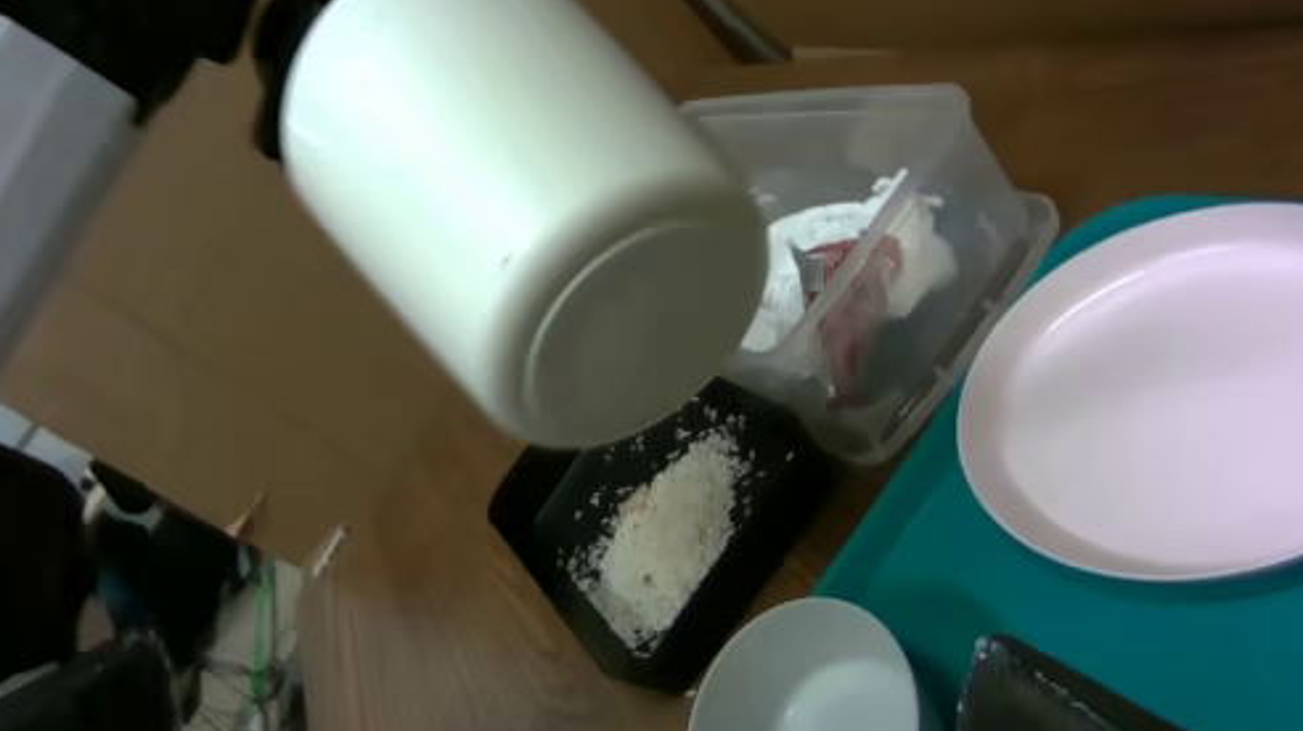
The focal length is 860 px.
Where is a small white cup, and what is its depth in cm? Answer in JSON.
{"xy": [509, 181], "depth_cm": 13.4}
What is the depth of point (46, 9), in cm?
27.1
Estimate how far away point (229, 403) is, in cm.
96.9
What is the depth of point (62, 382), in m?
0.91
